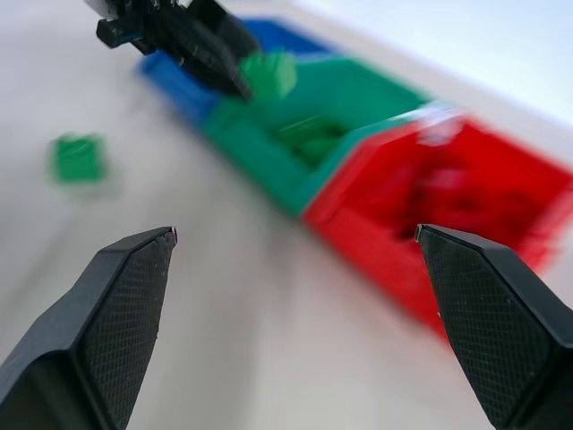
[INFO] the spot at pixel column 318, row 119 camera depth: 36 cm.
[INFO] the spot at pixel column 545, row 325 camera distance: 6 cm.
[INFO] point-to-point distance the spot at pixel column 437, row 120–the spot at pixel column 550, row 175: 9 cm.
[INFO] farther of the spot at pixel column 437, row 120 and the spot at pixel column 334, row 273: The spot at pixel column 437, row 120.
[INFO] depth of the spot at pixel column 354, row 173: 22 cm.
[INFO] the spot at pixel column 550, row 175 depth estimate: 26 cm.
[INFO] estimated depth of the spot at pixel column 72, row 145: 25 cm.
